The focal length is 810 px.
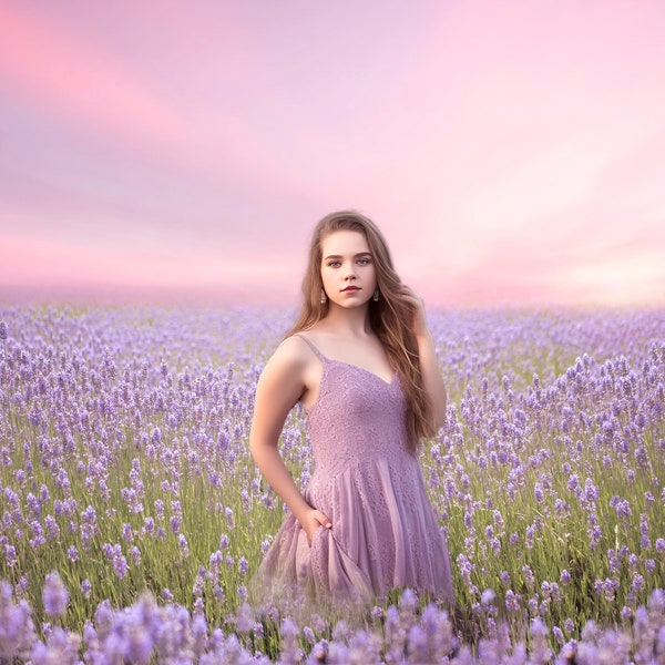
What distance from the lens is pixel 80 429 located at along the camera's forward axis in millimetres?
4281

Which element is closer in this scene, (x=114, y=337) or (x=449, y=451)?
(x=449, y=451)

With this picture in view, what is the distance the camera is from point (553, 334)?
8.73 metres

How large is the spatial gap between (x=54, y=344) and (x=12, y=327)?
0.52m

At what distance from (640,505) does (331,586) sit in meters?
1.89

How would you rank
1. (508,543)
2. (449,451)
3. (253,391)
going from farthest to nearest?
(253,391), (449,451), (508,543)

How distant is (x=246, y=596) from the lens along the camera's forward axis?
2.74 meters

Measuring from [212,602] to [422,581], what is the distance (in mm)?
845

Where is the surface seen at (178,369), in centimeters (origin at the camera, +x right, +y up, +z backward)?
(-129, -31, -682)

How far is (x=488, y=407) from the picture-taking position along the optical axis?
4879 mm

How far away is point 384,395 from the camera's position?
8.47 feet

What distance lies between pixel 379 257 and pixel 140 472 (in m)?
1.97

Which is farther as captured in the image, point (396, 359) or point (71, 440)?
point (71, 440)

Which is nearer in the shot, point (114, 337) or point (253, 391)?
point (253, 391)

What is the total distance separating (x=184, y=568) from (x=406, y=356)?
4.29 ft

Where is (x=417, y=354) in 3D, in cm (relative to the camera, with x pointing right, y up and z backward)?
(30, -8, -283)

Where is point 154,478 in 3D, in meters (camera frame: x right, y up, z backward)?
(-0.88, -0.72, -4.00)

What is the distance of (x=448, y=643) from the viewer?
4.70ft

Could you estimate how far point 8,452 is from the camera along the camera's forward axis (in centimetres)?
416

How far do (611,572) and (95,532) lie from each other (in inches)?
83.7

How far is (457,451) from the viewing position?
435 cm

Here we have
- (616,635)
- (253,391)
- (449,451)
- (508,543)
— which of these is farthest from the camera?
(253,391)

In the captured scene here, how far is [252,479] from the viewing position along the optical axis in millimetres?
4227
